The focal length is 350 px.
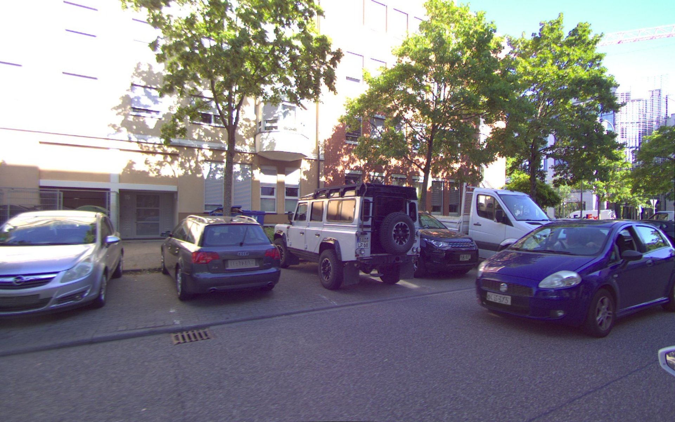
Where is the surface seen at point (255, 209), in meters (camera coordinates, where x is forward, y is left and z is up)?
(16.96, 4.13, 0.19)

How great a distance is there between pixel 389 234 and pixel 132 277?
5.76m

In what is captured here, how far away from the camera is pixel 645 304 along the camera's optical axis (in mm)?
5870

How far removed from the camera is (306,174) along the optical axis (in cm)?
1932

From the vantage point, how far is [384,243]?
21.2 feet

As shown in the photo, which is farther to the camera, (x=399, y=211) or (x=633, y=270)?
(x=399, y=211)

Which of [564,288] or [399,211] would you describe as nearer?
[564,288]

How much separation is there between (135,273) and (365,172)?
1518 centimetres

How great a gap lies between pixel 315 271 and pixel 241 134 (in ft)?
36.2

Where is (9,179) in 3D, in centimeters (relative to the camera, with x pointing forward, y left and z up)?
(1308, 1251, 122)

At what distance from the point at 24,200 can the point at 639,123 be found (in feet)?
223

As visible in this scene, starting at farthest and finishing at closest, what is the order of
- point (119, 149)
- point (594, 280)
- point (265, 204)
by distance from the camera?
point (265, 204), point (119, 149), point (594, 280)

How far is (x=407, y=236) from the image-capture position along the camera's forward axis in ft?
22.0

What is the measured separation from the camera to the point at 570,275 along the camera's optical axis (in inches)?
192

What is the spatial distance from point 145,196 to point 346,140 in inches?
442

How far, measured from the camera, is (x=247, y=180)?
58.4ft

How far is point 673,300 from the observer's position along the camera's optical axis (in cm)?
606

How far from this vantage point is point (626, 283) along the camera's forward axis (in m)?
4.78

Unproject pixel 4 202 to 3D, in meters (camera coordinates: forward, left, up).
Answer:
(12.98, 12.61, 0.39)

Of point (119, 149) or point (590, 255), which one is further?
point (119, 149)

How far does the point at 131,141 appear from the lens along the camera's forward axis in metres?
15.1

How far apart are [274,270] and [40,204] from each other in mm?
13906

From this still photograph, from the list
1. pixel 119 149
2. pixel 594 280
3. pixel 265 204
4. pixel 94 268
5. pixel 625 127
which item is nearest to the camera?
pixel 594 280
